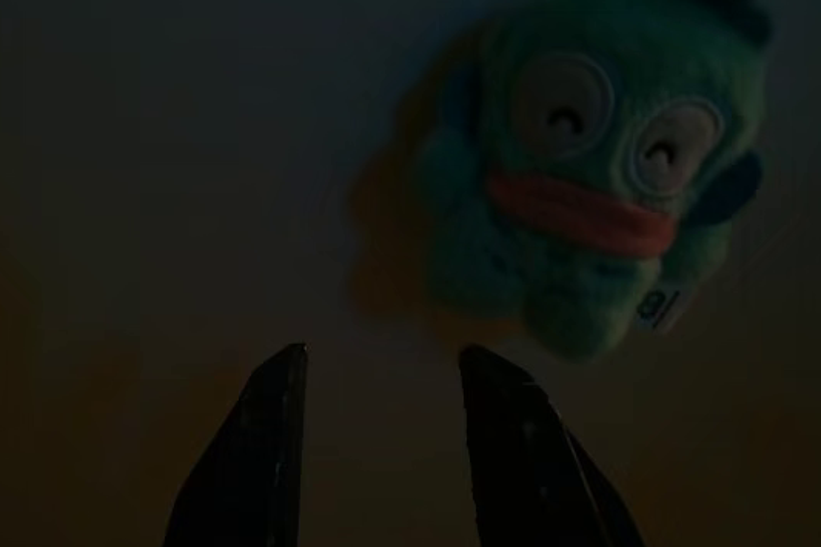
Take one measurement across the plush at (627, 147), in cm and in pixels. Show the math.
Actual size ≈ 8.2 cm
Edge pixels: (461, 66), (745, 205)
Size in the image = √((745 - 461)² + (205 - 66)²) = 316 px
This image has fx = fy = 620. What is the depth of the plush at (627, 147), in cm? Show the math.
Distance = focal length × actual size / size in the image = 620 × 8.2 / 316 = 16.1 cm
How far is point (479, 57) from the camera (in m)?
0.16
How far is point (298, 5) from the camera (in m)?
0.16
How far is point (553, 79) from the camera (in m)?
0.14
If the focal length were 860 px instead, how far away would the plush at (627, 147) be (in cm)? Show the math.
Distance = focal length × actual size / size in the image = 860 × 8.2 / 316 = 22.3 cm
